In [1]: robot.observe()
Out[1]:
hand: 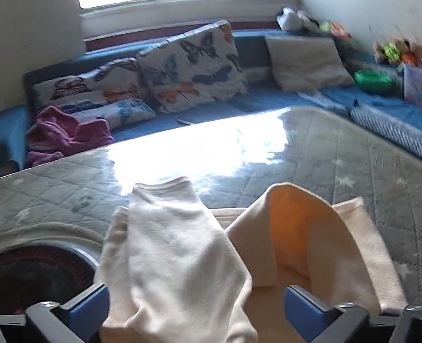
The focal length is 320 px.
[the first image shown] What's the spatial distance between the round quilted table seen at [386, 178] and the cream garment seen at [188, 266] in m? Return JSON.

{"answer_m": 0.318}

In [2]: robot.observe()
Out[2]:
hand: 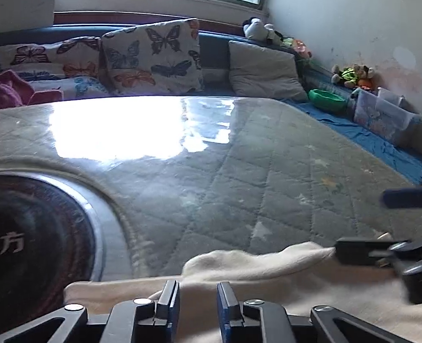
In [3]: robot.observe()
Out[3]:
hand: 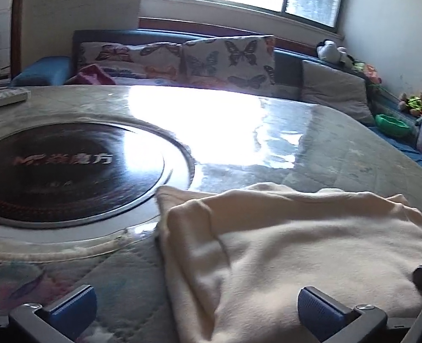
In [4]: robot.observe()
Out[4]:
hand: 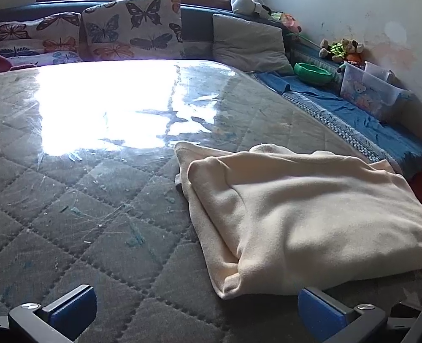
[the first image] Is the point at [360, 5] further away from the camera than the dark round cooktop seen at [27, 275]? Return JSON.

{"answer": true}

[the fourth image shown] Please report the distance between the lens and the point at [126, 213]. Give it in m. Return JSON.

{"answer_m": 0.227}

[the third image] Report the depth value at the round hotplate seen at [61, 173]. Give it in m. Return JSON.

{"answer_m": 0.289}

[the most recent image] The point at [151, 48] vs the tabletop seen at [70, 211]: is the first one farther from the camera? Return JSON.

{"answer": true}

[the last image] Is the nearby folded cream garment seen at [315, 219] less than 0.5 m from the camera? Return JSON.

{"answer": true}

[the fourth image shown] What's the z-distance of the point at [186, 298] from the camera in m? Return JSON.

{"answer_m": 0.176}

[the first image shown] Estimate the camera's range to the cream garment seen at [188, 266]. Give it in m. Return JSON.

{"answer_m": 0.247}

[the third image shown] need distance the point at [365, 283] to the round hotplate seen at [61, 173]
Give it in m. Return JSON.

{"answer_m": 0.284}

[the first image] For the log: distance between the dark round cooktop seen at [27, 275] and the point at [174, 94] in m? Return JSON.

{"answer_m": 1.545}

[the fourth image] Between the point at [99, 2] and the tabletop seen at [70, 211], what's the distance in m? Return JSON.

{"answer_m": 1.935}

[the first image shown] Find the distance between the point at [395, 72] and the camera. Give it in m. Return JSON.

{"answer_m": 1.798}

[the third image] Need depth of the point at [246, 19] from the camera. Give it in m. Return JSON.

{"answer_m": 2.607}

